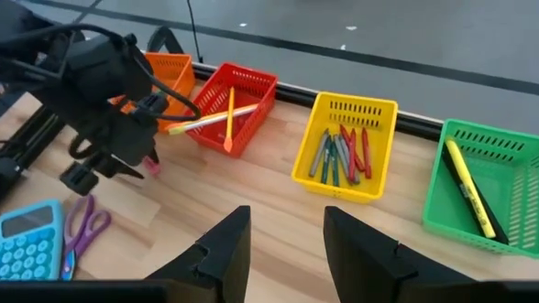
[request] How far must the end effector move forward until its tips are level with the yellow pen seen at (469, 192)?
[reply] 232 mm
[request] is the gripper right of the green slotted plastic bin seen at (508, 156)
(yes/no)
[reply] no
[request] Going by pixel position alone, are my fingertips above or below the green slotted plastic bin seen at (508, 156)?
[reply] below
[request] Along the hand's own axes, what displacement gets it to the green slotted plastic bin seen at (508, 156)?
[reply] right 309 mm / down 67 mm / forward 268 mm
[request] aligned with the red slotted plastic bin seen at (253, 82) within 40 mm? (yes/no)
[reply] yes
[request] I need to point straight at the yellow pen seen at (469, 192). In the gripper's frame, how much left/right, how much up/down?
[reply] right 243 mm / down 102 mm
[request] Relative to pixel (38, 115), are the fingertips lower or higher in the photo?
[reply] lower
